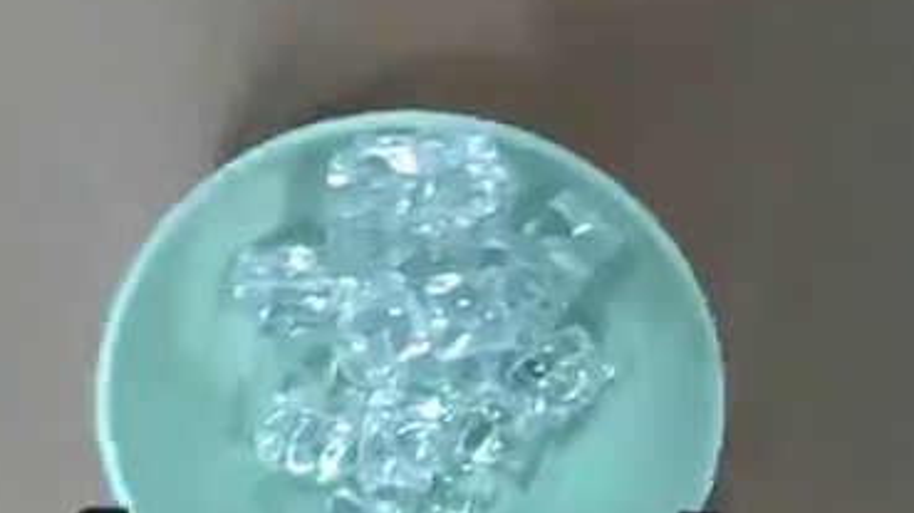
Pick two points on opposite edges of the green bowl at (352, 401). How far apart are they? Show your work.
Real size ~ 13.4 cm
Endpoints: (97, 401), (724, 401)
Apparent size = 724 - 97 = 627 px
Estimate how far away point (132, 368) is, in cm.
21.2
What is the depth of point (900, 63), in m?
0.24
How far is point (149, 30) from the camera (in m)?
0.23
